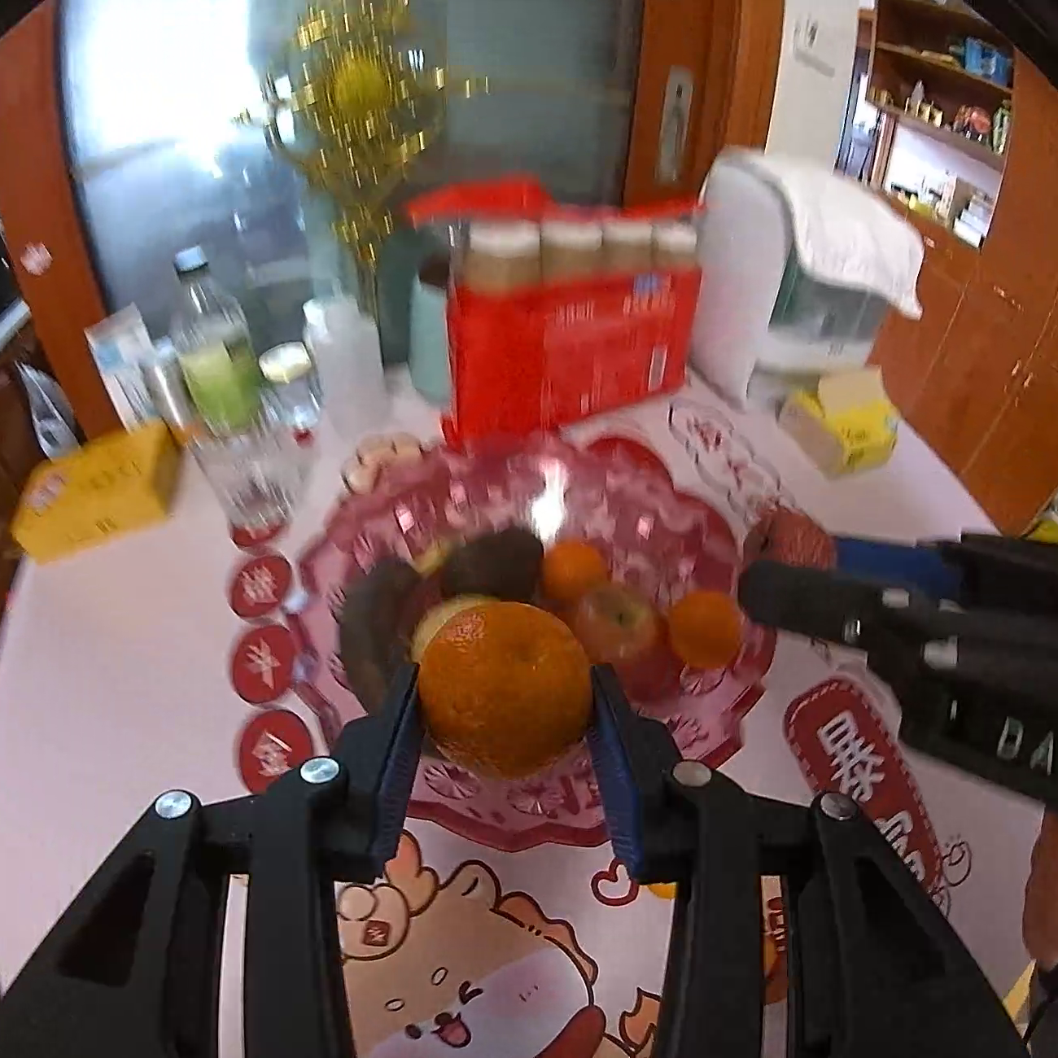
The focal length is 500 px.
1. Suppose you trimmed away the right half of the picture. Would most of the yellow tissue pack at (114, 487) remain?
yes
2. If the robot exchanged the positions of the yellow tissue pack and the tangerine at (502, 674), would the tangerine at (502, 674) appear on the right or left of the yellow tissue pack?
left
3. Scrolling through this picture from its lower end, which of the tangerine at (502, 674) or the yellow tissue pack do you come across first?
the tangerine
